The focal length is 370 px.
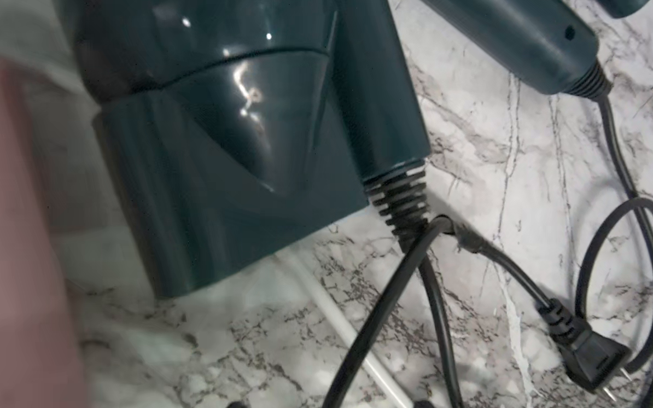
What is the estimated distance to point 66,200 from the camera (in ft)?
0.338

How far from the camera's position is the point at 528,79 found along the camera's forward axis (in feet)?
0.583

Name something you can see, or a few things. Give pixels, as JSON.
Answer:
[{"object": "cord", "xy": [360, 349]}]

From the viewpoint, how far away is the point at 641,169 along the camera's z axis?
0.229 m

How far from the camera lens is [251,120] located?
0.081 m

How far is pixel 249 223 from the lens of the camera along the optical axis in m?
0.083

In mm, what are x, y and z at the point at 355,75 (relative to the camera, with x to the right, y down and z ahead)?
(10, -40, 122)

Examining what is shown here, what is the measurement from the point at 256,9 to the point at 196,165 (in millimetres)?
34

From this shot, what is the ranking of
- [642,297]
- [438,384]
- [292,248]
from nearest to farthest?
[292,248], [438,384], [642,297]

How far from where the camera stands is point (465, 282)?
16.2cm

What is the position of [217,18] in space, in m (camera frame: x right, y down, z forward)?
(-0.022, -0.036, 0.076)

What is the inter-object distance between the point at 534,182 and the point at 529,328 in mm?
67

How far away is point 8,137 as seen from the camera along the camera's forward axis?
0.079 m

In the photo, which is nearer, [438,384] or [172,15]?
[172,15]

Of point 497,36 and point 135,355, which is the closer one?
point 135,355

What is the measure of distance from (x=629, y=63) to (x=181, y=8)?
0.904 feet

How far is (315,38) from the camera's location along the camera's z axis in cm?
9.0

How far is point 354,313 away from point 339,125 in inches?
2.64
